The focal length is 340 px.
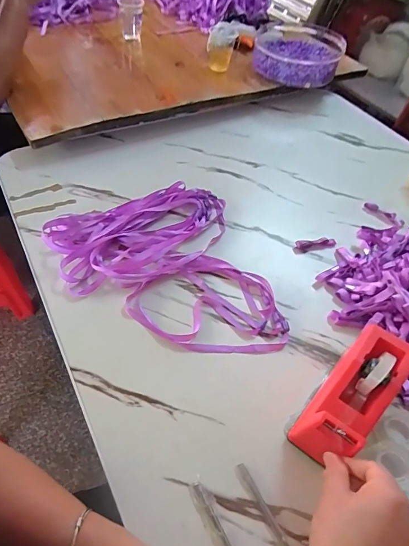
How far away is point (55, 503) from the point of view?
0.805 ft

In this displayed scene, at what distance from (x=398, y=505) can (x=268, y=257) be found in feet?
1.245

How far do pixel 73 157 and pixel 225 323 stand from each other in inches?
18.70

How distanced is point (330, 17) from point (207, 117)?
161.7 centimetres

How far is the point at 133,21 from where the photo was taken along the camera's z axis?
39.57 inches

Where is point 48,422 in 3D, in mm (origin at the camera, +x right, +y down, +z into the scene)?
(-515, 493, 994)

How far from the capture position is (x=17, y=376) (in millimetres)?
1086

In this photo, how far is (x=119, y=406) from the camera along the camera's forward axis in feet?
1.163

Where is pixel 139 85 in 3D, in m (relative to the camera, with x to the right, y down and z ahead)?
(-0.168, -0.435, 0.928)

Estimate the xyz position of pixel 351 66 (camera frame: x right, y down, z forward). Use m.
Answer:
(0.333, -0.458, 0.960)

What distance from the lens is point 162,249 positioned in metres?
0.522

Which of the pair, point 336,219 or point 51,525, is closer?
point 51,525

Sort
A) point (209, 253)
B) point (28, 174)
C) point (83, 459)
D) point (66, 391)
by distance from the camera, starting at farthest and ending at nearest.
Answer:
point (66, 391)
point (83, 459)
point (28, 174)
point (209, 253)

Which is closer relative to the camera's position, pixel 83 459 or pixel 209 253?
pixel 209 253

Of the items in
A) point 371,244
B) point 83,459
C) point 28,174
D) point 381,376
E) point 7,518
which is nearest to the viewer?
point 7,518

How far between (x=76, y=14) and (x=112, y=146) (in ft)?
2.208

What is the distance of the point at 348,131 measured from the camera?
855mm

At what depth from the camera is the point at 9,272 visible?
1.168 metres

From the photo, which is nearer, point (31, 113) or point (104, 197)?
point (104, 197)

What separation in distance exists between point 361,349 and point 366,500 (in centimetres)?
16.4

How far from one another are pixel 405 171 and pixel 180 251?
510 millimetres

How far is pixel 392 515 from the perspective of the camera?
22.8cm

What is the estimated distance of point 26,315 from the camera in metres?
1.278
